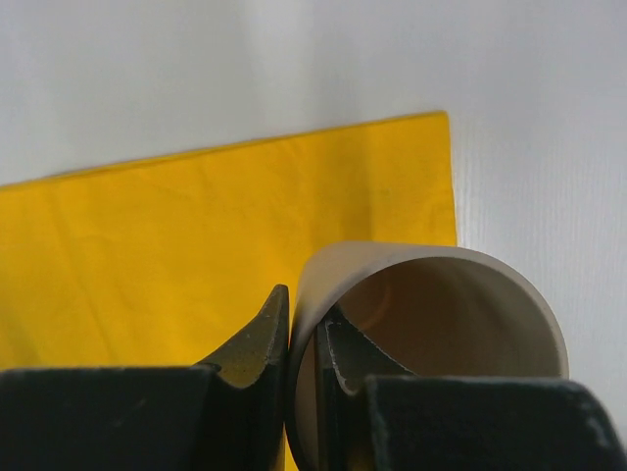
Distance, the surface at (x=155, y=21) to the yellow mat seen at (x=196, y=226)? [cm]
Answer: Straight line: 13.1 cm.
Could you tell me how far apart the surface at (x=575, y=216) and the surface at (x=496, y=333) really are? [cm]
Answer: Somewhere around 15.8 cm.
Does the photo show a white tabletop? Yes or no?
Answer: Yes
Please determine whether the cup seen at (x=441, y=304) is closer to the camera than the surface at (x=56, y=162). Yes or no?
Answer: Yes
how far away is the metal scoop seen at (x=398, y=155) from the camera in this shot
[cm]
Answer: No metal scoop in view, so I can't say.
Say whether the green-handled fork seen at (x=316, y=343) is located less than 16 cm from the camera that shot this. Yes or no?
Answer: I can't find the green-handled fork in this picture.
